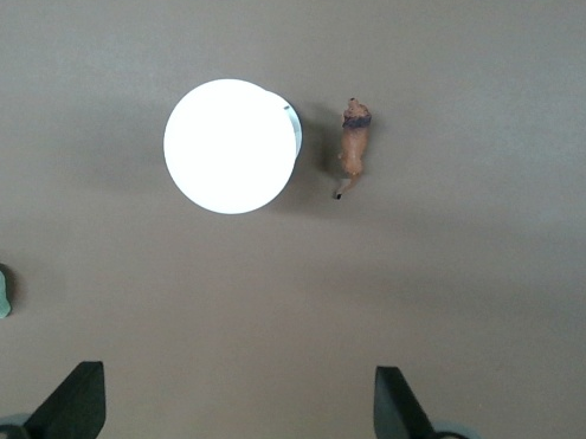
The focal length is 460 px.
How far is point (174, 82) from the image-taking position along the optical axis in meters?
0.601

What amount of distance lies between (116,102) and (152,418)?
0.474 m

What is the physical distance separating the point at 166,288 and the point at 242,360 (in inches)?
6.11

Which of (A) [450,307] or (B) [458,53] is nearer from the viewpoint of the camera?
(B) [458,53]

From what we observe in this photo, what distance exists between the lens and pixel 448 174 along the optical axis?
2.072ft

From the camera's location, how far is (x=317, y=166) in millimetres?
626

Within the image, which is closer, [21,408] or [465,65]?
[465,65]

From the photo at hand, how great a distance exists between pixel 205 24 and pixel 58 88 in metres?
0.216

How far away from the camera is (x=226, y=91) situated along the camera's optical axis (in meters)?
0.388

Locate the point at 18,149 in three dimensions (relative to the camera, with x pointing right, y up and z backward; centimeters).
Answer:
(-38.1, 9.7, -61.3)

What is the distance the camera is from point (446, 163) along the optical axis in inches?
24.75

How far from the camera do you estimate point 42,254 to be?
642 millimetres

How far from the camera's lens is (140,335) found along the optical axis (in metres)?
0.668

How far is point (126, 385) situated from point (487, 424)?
0.549 m

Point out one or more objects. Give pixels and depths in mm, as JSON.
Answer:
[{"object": "white box", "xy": [231, 146], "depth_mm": 394}]

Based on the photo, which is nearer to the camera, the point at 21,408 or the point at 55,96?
the point at 55,96

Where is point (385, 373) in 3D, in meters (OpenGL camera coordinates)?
(0.030, -0.050, -0.150)

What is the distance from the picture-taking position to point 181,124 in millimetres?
384
